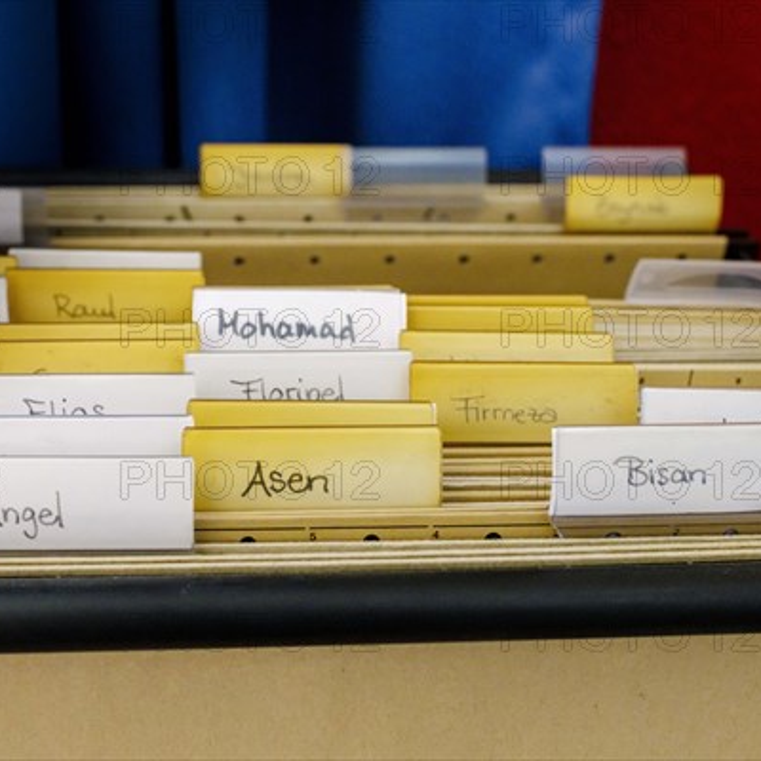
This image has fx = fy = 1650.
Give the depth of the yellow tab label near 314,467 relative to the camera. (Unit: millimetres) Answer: 399mm.
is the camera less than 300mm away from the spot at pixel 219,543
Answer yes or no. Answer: No.
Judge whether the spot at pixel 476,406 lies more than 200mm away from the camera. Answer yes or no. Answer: Yes.
